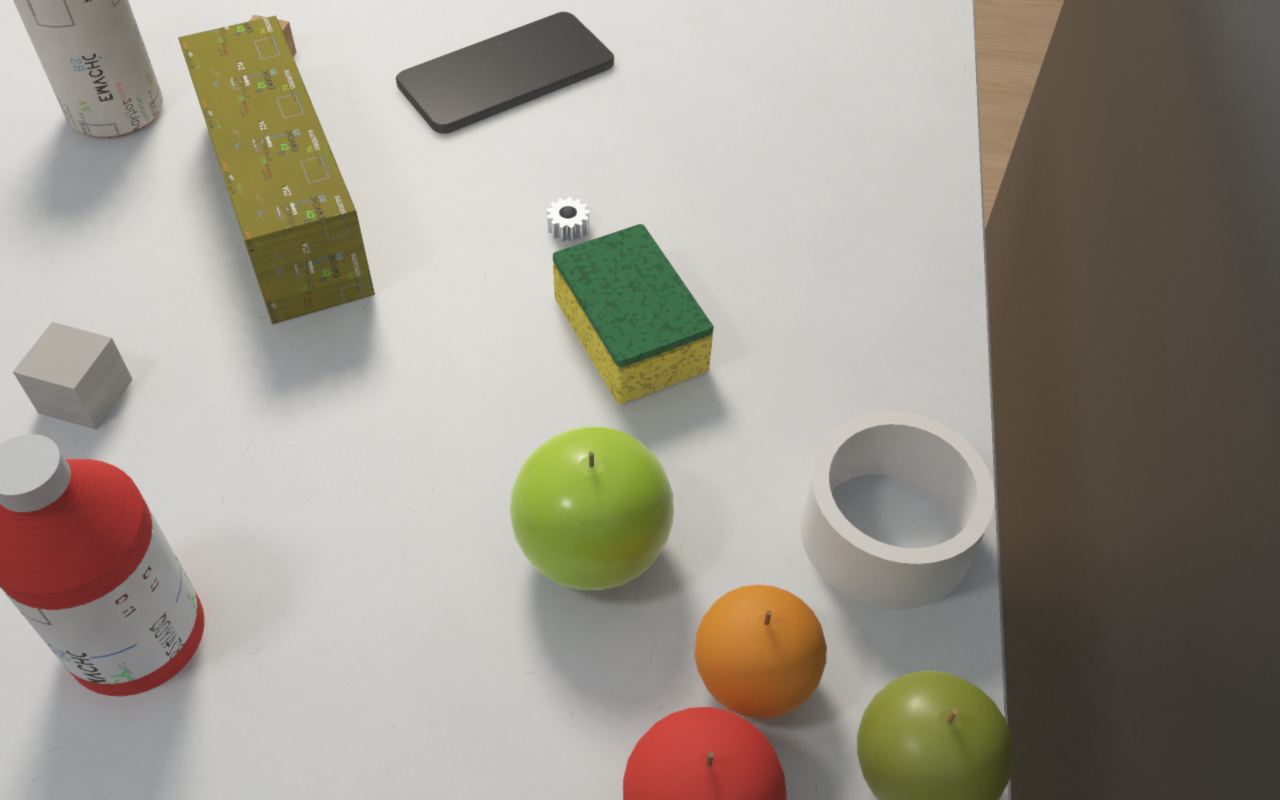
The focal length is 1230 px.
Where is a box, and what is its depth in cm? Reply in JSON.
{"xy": [278, 169], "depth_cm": 72.4}
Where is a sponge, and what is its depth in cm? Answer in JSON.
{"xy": [632, 313], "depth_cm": 70.5}
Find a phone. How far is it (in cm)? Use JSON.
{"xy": [503, 71], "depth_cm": 88.5}
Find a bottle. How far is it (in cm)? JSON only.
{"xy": [93, 569], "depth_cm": 52.1}
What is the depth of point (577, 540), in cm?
58.8
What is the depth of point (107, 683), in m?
0.59
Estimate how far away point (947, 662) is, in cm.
62.2
